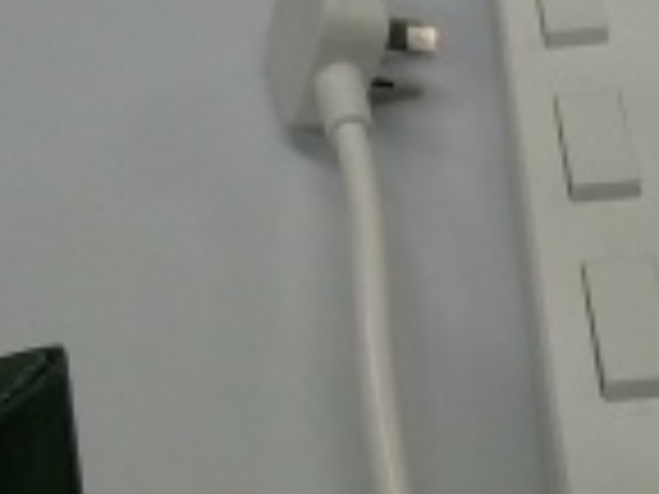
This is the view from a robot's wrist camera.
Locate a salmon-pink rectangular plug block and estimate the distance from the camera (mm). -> This photo doesn't show any salmon-pink rectangular plug block.
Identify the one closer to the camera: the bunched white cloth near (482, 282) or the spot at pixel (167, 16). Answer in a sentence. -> I'd need a view that shows the bunched white cloth, and this one doesn't.
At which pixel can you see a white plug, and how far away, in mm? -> (327, 29), 224 mm
